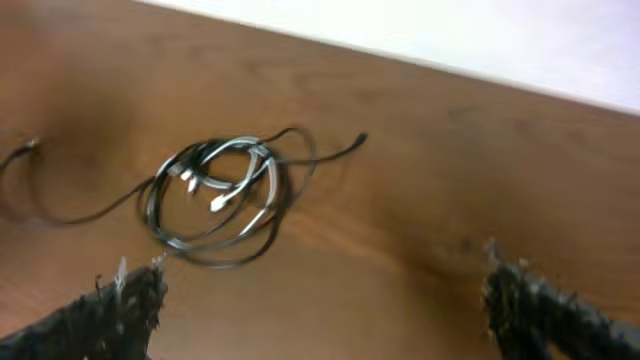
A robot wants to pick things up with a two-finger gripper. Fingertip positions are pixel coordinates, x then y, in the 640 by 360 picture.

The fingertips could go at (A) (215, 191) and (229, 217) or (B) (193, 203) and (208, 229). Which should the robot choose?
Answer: A

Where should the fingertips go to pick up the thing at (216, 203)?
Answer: [[228, 189], [238, 209]]

